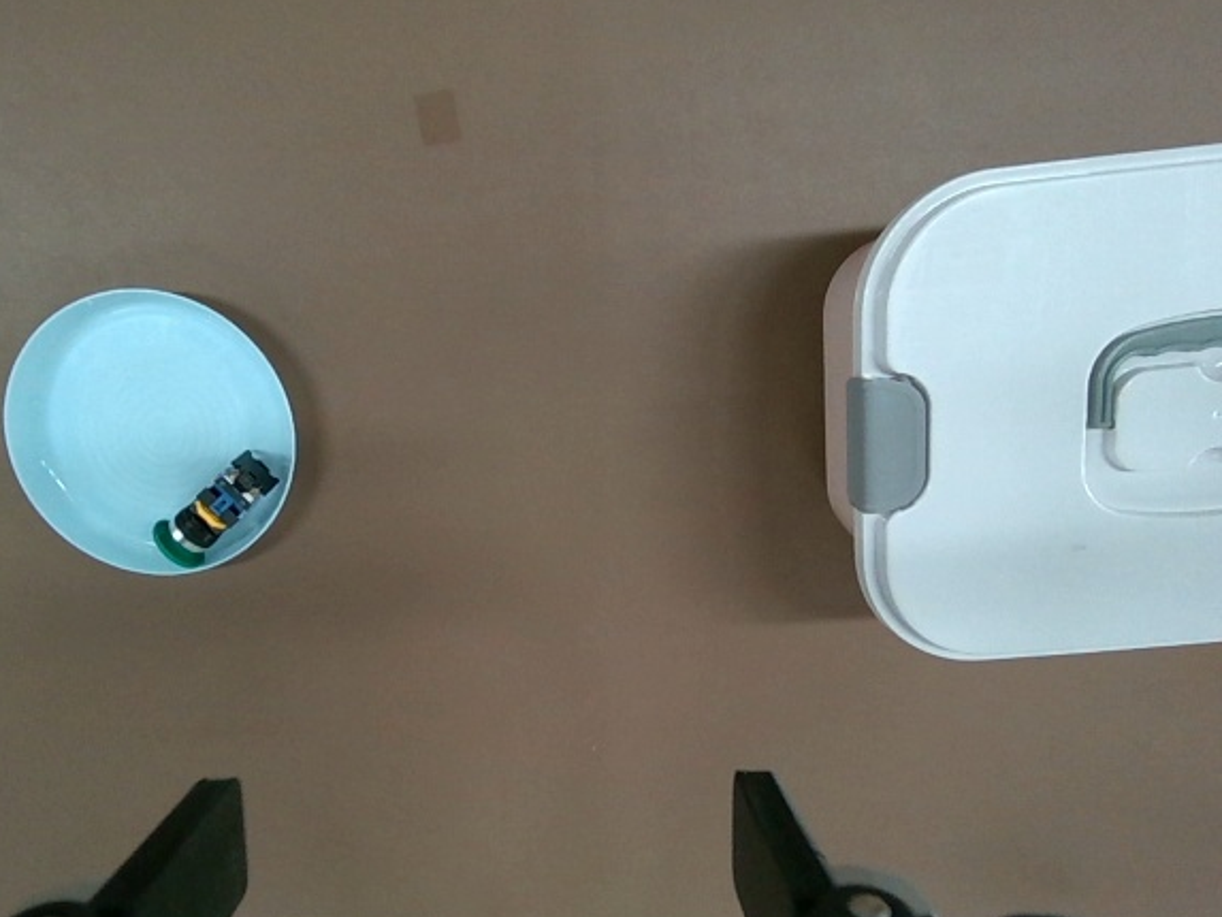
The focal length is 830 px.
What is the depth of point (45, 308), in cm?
52.6
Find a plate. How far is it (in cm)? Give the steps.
Position in the image: (139, 391)
Edge pixels: (42, 324), (256, 538)
Size in pixels = sqrt((256 - 42)^2 + (538 - 324)^2) = 303 px
Physical size ≈ 18.7 cm
Distance from the camera = focal length * physical size / size in pixels = 830 * 18.7 / 303 = 51.2 cm
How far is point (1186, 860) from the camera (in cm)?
61.3
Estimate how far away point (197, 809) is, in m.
0.135
